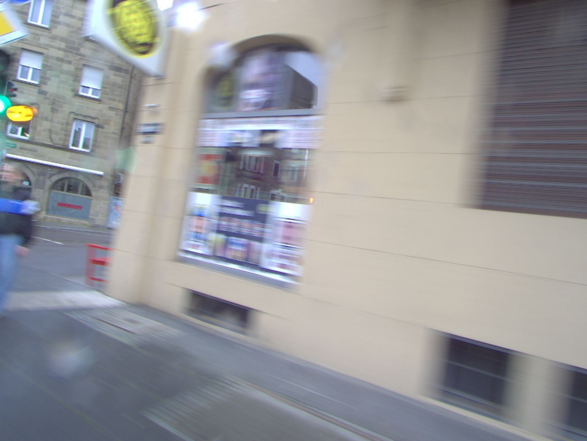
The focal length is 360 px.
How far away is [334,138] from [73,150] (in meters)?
24.2

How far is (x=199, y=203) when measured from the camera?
17.6ft

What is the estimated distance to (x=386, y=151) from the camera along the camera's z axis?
3.83 metres

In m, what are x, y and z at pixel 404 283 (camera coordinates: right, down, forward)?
(1.09, 0.60, 3.56)

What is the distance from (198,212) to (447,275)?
3.50m

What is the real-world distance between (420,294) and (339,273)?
0.85 meters

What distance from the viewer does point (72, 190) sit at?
2829 cm

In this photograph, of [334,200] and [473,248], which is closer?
[473,248]

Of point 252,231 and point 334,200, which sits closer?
point 334,200

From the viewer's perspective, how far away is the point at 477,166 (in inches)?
136

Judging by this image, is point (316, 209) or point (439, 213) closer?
point (439, 213)

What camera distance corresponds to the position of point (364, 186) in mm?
3892

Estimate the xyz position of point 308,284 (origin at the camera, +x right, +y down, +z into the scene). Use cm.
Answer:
(17, 69, 407)

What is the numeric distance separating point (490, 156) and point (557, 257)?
1.01 meters

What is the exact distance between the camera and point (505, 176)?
11.0ft

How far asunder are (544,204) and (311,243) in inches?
87.0

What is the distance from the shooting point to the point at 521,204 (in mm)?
3241

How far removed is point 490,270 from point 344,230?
4.68 ft

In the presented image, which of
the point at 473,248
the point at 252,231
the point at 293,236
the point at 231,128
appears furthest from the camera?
the point at 231,128

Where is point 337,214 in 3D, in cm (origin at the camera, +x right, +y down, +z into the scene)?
(48, -6, 401)

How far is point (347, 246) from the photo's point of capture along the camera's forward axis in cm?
391

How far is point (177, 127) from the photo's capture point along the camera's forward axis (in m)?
5.47

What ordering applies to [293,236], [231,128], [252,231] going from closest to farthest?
[293,236] < [252,231] < [231,128]
